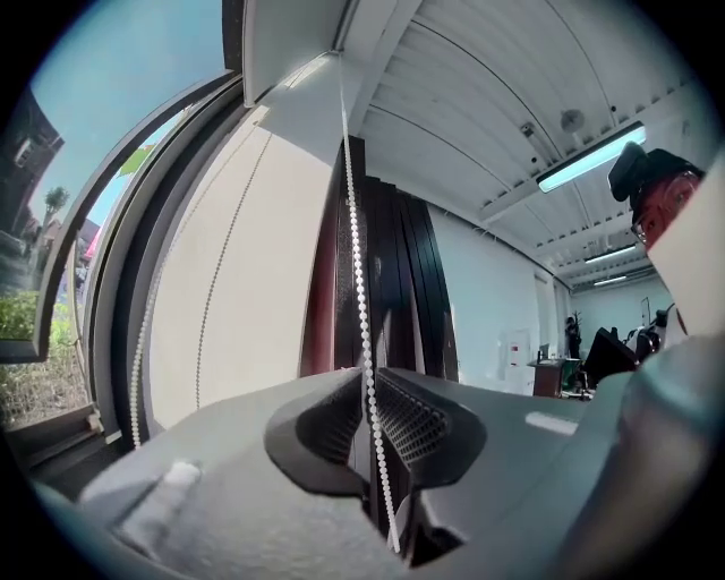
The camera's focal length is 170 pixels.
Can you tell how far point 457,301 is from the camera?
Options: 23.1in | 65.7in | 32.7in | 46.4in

65.7in

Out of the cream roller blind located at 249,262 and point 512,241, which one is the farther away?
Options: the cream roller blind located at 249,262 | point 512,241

point 512,241

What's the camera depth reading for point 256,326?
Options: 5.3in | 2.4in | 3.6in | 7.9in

7.9in

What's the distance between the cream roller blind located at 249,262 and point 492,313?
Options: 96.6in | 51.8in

96.6in

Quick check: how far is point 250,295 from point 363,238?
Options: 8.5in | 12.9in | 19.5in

8.5in

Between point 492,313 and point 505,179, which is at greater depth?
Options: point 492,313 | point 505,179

point 492,313

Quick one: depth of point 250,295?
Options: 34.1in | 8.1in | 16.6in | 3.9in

8.1in

